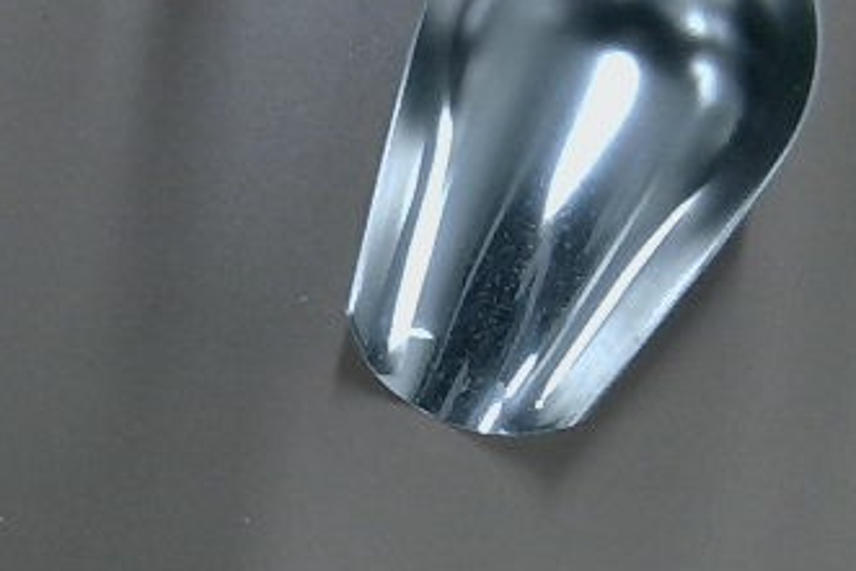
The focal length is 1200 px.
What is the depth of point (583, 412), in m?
0.311
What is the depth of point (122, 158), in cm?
33.5
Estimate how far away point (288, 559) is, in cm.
32.7
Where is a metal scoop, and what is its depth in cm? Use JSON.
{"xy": [614, 58], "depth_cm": 28.9}
